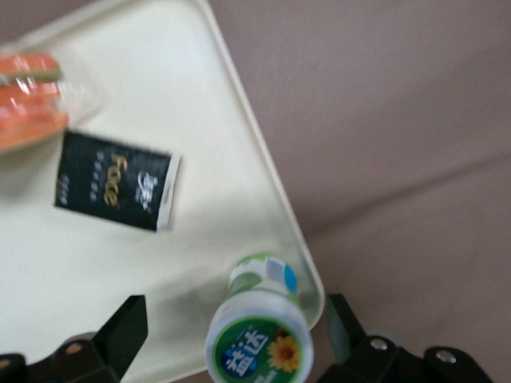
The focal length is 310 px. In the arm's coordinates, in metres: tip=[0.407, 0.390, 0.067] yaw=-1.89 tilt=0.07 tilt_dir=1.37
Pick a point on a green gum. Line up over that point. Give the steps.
Green gum: pixel (259, 334)
Spot straight below the gripper: (239, 297)
Gap right in the picture ≈ 0.010 m
Gap up in the picture ≈ -0.016 m
Picture right, in the arm's axes = (cos(yaw), sin(yaw)) = (cos(-1.89), sin(-1.89)) = (-0.314, -0.949)
Picture up, in the arm's axes = (-sin(yaw), cos(yaw)) = (0.949, -0.314)
Move = gap right * picture right + gap up * picture up = 0.010 * (-0.314, -0.949) + (-0.016) * (0.949, -0.314) = (-0.018, -0.004) m
Target = tip + move = (0.407, 0.390) + (-0.018, -0.004) = (0.389, 0.386) m
Length of the move = sqrt((-0.018)^2 + (-0.004)^2) = 0.018 m
Lined up before moving (within 0.02 m)? 0.018 < 0.02, so yes
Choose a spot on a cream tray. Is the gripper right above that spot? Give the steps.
Cream tray: pixel (119, 263)
Spot straight below the gripper: (239, 297)
Gap right in the picture ≈ -0.103 m
Gap up in the picture ≈ -0.011 m, after correcting for the viewing angle (in raw pixels, the point is above the landing spot)
Picture right, in the arm's axes = (cos(yaw), sin(yaw)) = (cos(-1.89), sin(-1.89)) = (-0.314, -0.949)
Picture up, in the arm's axes = (-sin(yaw), cos(yaw)) = (0.949, -0.314)
Move = gap right * picture right + gap up * picture up = -0.103 * (-0.314, -0.949) + (-0.011) * (0.949, -0.314) = (0.022, 0.101) m
Target = tip + move = (0.407, 0.390) + (0.022, 0.101) = (0.429, 0.491) m
Length of the move = sqrt(0.022^2 + 0.101^2) = 0.103 m
Lined up (within 0.02 m)? 0.103 >= 0.02, so no
